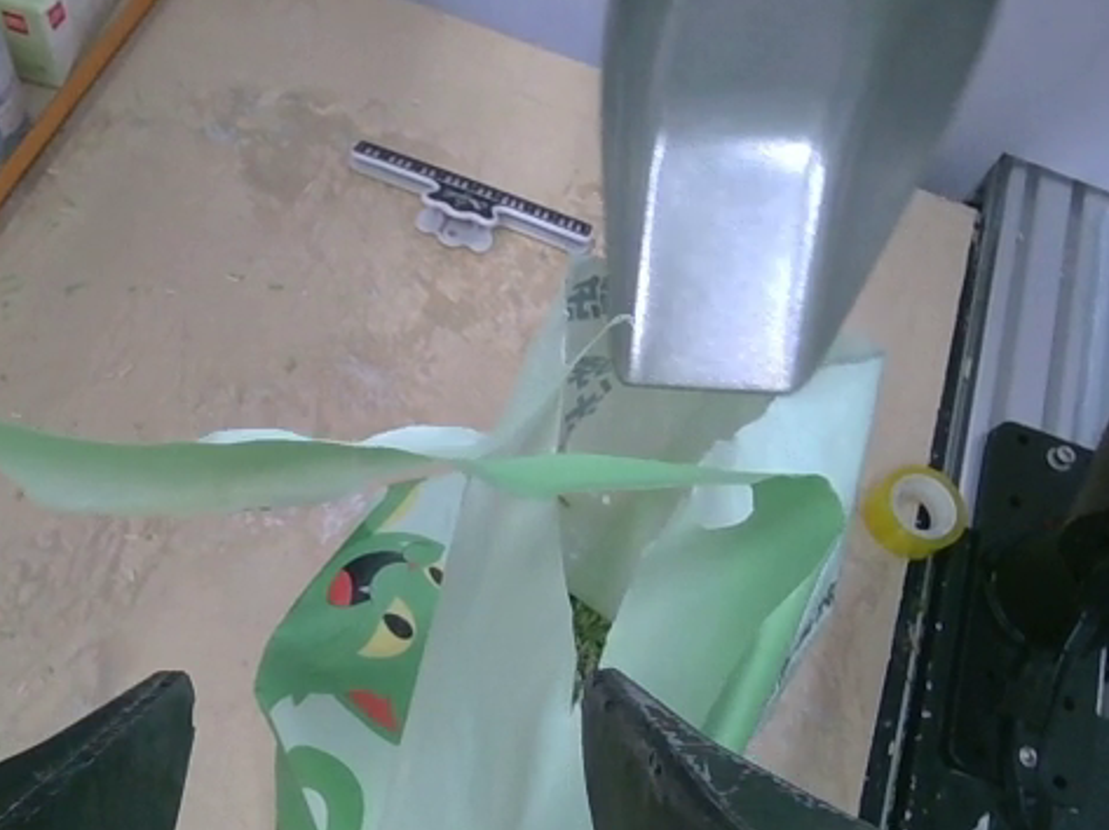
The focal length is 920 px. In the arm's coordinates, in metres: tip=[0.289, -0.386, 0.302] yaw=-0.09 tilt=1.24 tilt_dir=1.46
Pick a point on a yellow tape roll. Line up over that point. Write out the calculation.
Yellow tape roll: pixel (910, 535)
Going straight down, the gripper lands at: (377, 800)
Gap right in the picture ≈ 0.274 m
Gap up in the picture ≈ 0.151 m
Picture right, in the arm's axes = (cos(yaw), sin(yaw)) = (cos(-0.09), sin(-0.09)) = (0.996, -0.090)
Picture up, in the arm's axes = (-sin(yaw), cos(yaw)) = (0.090, 0.996)
Move = gap right * picture right + gap up * picture up = 0.274 * (0.996, -0.090) + 0.151 * (0.090, 0.996) = (0.286, 0.126) m
Goal = tip + move = (0.289, -0.386) + (0.286, 0.126) = (0.575, -0.260) m
Length of the move = sqrt(0.286^2 + 0.126^2) = 0.313 m
Lined up before moving (within 0.02 m)? 0.313 >= 0.02, so no
